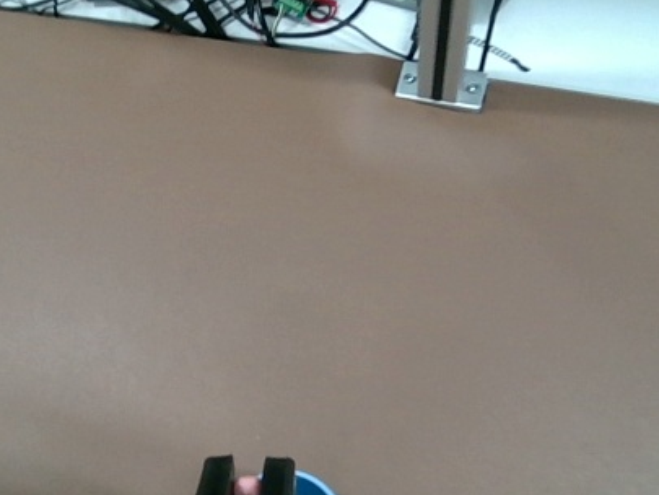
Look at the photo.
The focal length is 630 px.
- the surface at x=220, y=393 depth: 20.2 inches
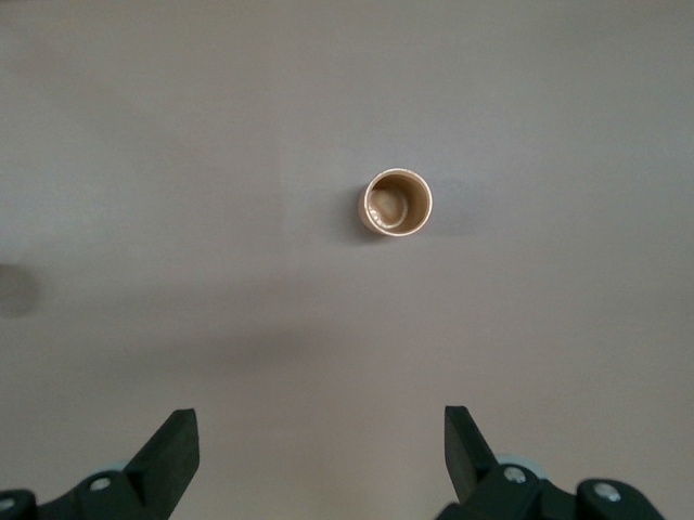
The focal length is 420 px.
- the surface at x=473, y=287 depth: 25.1 inches
